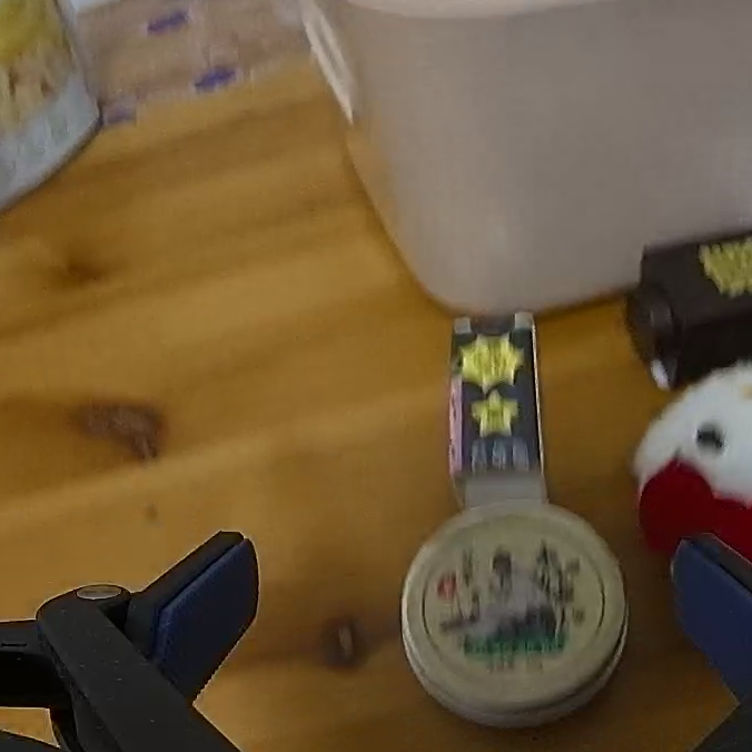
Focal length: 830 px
Which side of centre, right or left, is the only one the round metal balm tin at 516,591 is absent from?
a) right
b) left
b)
Right or left: which direction should I push the round metal balm tin at 516,591 to widen its gap from the photo's centre line?
a) right
b) left
a)
